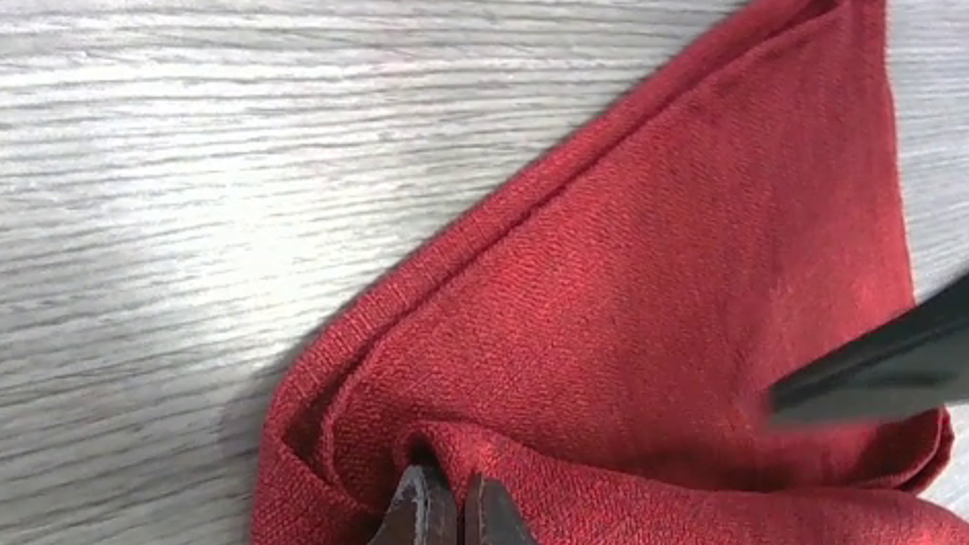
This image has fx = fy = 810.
- range to the cloth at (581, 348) from gripper tips: 47 mm.
